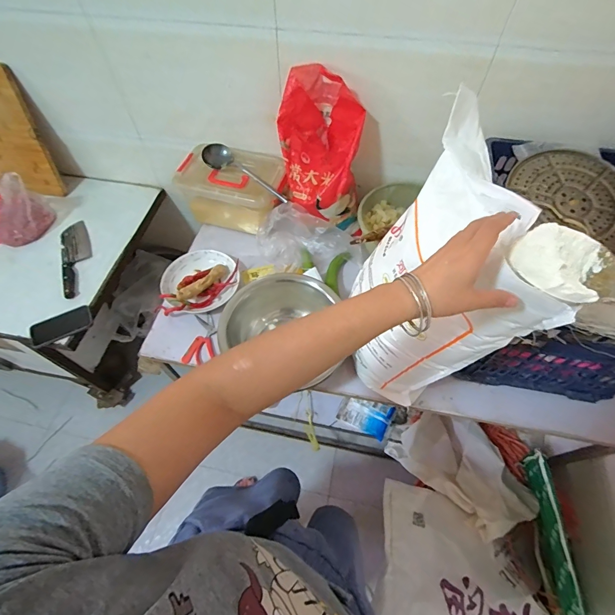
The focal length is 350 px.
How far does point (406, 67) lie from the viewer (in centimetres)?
79.2

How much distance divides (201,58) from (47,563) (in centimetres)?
117.5

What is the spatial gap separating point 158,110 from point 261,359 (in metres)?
1.06

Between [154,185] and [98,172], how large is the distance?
182 mm

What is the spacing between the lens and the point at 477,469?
926mm

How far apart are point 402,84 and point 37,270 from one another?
118.0 cm

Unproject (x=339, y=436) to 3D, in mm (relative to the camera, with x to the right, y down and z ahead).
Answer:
(135, 541, 1453)

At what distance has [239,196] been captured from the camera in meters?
0.92

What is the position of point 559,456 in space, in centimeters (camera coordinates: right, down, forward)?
(70.4, 41.8, 97.2)

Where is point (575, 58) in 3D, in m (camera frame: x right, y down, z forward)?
(0.538, -0.501, 0.699)

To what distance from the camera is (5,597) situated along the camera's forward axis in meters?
0.17

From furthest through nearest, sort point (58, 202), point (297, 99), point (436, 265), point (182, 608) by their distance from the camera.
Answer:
1. point (58, 202)
2. point (297, 99)
3. point (436, 265)
4. point (182, 608)

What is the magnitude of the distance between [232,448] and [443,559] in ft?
2.76

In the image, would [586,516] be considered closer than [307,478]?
Yes

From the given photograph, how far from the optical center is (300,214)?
2.856ft

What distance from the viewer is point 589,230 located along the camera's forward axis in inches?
27.61

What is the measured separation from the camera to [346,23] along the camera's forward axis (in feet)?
2.47

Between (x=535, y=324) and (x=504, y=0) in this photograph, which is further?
(x=504, y=0)

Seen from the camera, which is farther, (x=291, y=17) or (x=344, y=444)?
(x=344, y=444)

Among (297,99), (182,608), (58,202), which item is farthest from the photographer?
(58,202)

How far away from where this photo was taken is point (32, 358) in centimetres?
138.6

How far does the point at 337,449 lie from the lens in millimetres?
1414

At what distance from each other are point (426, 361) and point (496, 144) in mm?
551
